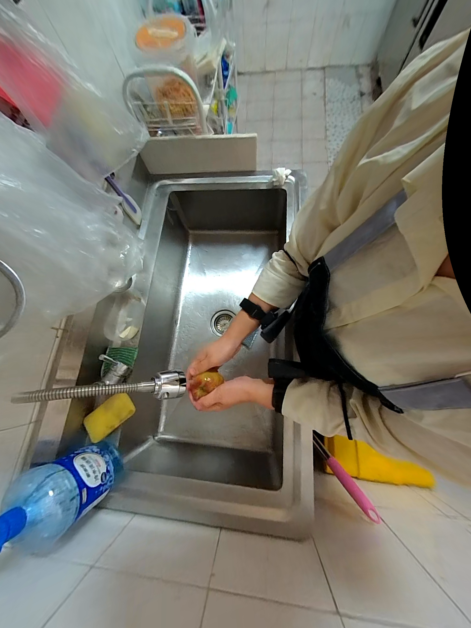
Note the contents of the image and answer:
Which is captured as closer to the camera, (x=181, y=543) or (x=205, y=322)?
(x=181, y=543)

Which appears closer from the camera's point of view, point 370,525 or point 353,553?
point 353,553

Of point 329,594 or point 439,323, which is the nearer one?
point 439,323

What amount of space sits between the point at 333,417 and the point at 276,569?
305mm

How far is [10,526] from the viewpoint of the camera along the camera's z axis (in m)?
0.292

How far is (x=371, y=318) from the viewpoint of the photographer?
0.729ft

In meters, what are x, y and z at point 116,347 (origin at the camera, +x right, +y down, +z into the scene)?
(-0.343, 0.095, 0.582)

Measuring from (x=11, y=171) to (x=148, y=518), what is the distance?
2.198ft

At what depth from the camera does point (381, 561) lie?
40.0 centimetres

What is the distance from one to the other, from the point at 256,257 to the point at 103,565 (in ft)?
2.920

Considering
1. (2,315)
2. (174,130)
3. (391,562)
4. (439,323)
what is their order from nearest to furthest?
(439,323) → (2,315) → (391,562) → (174,130)

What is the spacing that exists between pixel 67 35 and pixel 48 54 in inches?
22.46

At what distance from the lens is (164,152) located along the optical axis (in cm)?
65.8

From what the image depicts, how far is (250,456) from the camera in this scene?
1.991 ft

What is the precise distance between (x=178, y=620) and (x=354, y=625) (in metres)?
0.249

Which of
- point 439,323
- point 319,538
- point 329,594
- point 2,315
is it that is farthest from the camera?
point 319,538

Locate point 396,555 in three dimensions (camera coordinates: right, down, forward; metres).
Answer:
(0.330, 0.495, 0.415)

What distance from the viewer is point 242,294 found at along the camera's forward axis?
0.840 meters

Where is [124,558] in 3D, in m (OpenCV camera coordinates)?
(-0.197, 0.433, 0.358)

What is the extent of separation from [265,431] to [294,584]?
1.109ft

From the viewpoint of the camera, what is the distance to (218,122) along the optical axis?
2.879 feet

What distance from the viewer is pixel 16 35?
256 mm

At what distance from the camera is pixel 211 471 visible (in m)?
0.516
